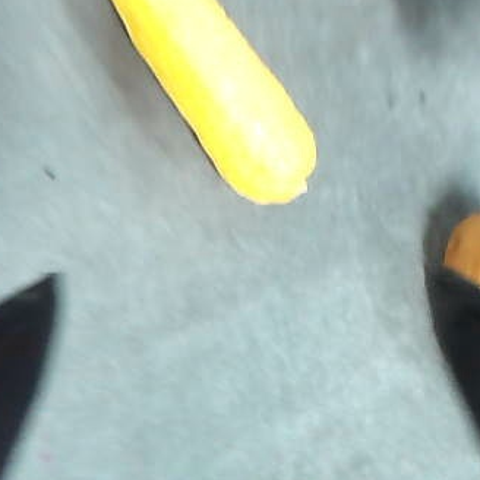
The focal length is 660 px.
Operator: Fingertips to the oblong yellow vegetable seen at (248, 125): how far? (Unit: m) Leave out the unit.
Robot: 0.152
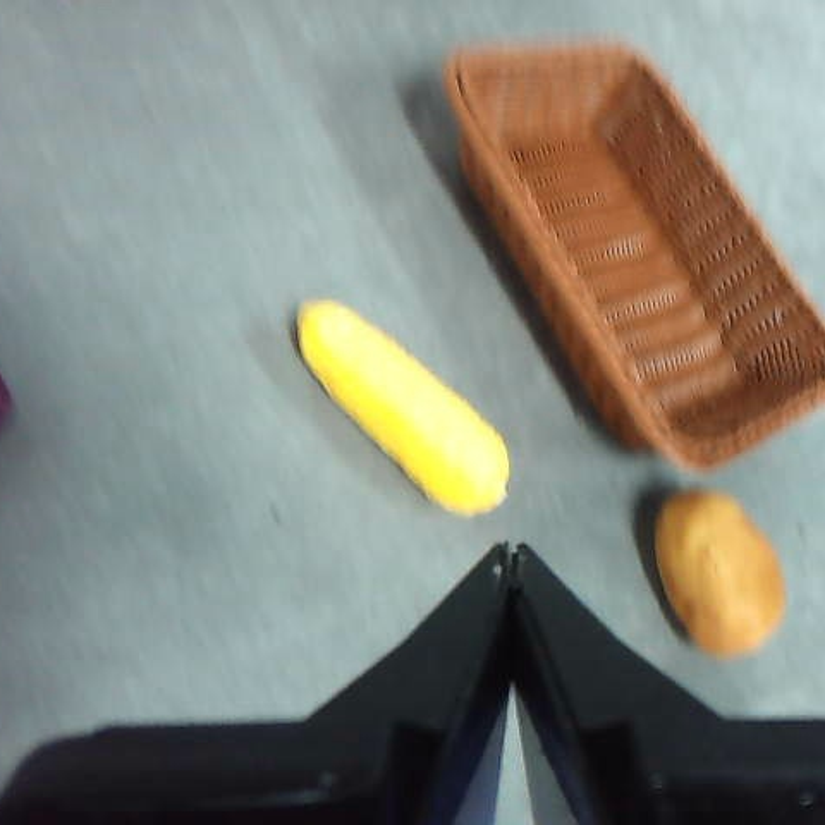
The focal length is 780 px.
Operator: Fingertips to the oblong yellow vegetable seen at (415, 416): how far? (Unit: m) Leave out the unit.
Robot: 0.250
